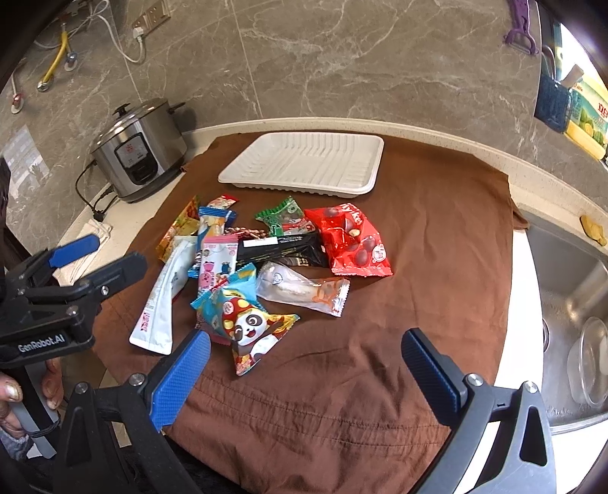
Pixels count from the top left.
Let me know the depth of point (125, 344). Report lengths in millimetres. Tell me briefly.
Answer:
The camera depth at point (125, 344) is 242 mm.
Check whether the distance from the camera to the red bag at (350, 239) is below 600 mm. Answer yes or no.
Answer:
Yes
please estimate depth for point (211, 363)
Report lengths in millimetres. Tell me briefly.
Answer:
From the lens, point (211, 363) is about 220 mm away.
